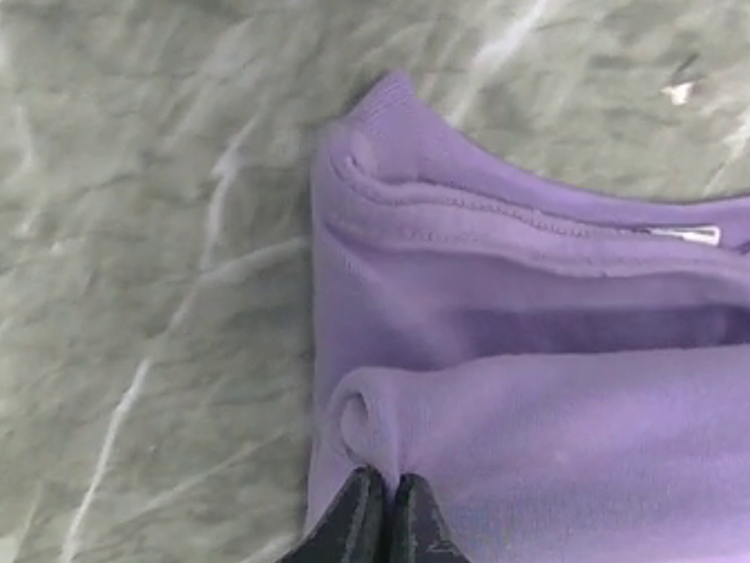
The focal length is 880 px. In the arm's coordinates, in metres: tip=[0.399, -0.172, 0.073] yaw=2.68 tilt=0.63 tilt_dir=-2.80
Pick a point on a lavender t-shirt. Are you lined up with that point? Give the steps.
Lavender t-shirt: pixel (702, 452)
Where the gripper would land if lowered straight down: (285, 363)
Error right in the picture: about 0.076 m
Error up in the picture: about -0.014 m
Picture right, in the arm's axes = (cos(yaw), sin(yaw)) = (cos(2.68), sin(2.68)) = (-0.895, 0.445)
Picture up, in the arm's axes = (-sin(yaw), cos(yaw)) = (-0.445, -0.895)
Move = error right * picture right + error up * picture up = 0.076 * (-0.895, 0.445) + (-0.014) * (-0.445, -0.895) = (-0.062, 0.046) m
New position = tip + move = (0.399, -0.172) + (-0.062, 0.046) = (0.337, -0.126) m
Distance to move = sqrt((-0.062)^2 + 0.046^2) = 0.077 m
Lined up (within 0.02 m)? 0.077 >= 0.02, so no
